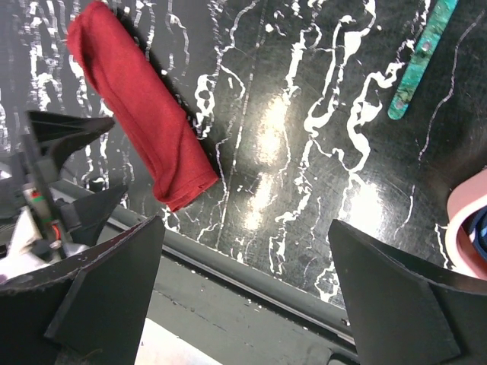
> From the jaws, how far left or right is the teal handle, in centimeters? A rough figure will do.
right by 13
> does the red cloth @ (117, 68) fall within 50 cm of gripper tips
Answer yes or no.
Yes
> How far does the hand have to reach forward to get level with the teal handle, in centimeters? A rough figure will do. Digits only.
13
